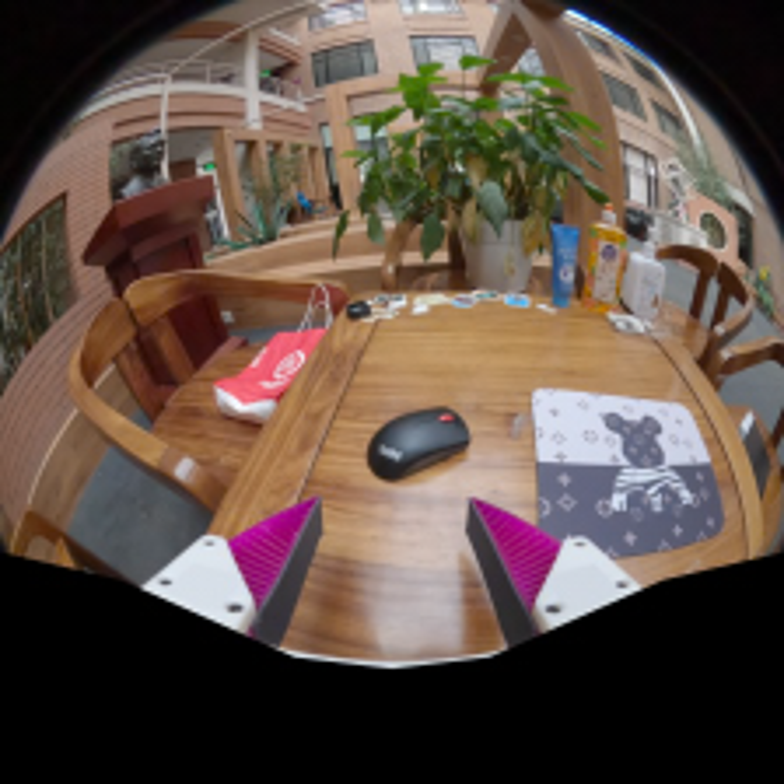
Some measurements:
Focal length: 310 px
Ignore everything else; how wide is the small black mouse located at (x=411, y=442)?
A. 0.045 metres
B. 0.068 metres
A
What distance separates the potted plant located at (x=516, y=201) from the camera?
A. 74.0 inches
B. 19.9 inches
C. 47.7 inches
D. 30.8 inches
D
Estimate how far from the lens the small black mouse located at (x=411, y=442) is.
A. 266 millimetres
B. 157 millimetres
A
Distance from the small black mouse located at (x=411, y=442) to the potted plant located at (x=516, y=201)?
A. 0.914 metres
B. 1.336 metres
A
